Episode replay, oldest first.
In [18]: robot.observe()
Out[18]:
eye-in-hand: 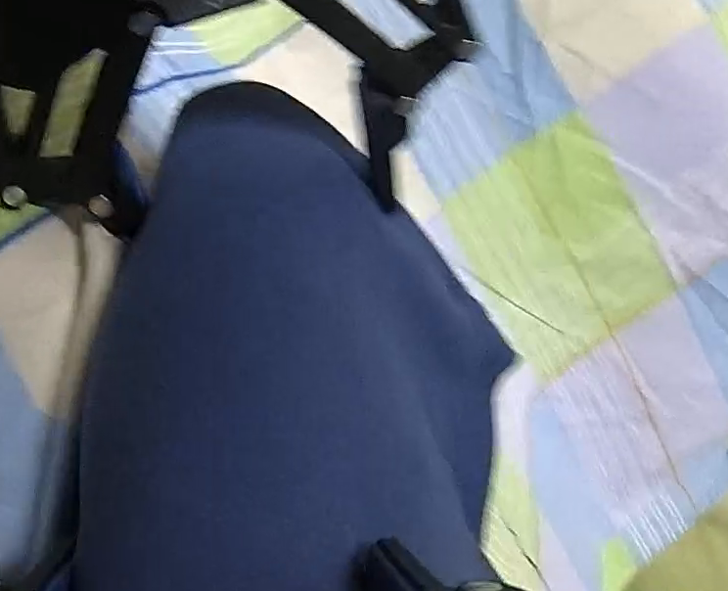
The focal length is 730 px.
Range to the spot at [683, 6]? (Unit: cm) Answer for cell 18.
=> about 54.4 cm
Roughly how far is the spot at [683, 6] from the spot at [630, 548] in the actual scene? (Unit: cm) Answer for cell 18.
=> about 49.3 cm
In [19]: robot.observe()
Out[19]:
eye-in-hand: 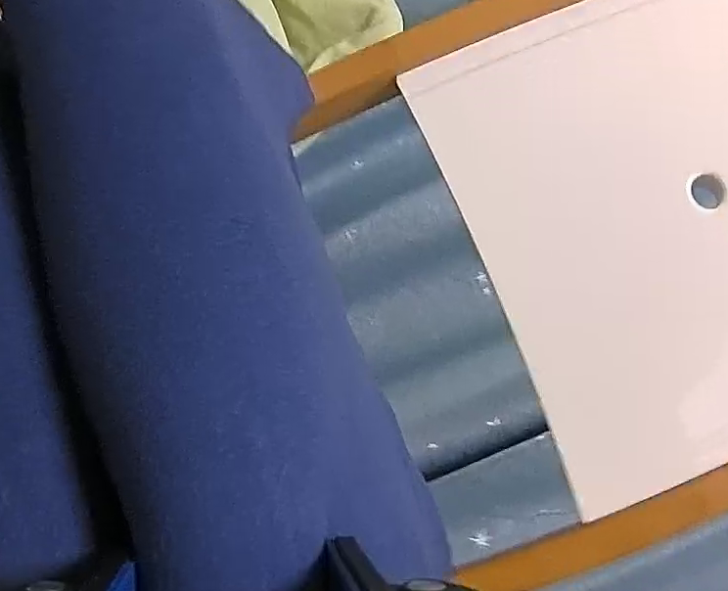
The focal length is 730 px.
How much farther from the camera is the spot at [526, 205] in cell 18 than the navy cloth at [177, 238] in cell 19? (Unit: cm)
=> 44.9 cm
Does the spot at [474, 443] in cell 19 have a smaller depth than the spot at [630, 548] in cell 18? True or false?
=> false
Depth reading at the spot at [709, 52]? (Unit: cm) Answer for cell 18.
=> about 55.4 cm
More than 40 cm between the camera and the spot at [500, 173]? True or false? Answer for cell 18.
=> true
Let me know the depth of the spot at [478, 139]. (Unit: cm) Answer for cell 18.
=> about 57.5 cm
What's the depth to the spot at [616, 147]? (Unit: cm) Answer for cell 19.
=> about 53.1 cm
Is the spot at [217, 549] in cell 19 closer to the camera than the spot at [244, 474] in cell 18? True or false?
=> true
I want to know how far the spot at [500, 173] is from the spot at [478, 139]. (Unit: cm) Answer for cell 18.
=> about 3.3 cm
